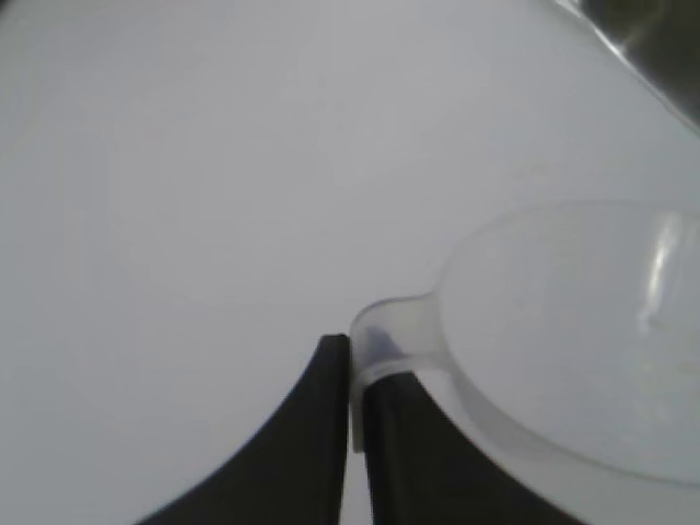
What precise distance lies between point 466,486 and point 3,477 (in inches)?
16.57

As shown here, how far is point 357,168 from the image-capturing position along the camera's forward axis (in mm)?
420

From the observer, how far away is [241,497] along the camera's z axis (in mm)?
65

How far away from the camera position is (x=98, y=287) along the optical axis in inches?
16.20

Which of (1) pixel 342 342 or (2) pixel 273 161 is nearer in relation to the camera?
(1) pixel 342 342

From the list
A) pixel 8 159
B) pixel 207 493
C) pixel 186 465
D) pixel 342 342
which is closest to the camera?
pixel 207 493

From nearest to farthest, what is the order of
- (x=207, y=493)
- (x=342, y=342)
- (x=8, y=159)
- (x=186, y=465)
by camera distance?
1. (x=207, y=493)
2. (x=342, y=342)
3. (x=186, y=465)
4. (x=8, y=159)

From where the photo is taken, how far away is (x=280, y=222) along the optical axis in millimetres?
414

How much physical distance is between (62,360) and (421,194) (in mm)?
280

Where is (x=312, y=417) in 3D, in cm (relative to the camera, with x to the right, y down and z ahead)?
(-0.7, 2.6, 8.6)

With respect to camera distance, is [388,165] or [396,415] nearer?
[396,415]

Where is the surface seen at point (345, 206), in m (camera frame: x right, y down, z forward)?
(-0.009, -0.031, 0.413)

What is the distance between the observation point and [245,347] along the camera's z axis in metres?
0.395

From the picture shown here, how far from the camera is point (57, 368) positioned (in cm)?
39.9

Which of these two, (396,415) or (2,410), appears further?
(2,410)

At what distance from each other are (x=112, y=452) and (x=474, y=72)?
0.375m

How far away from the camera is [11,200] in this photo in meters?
0.431

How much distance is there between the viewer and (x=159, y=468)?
0.381 meters

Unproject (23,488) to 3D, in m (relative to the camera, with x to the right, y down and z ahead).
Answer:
(-0.223, 0.160, 0.381)

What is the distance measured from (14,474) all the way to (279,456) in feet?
1.304

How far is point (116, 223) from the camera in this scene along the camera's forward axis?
422mm

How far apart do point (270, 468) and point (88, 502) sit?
37.6cm

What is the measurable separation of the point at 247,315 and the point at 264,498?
1.122 feet
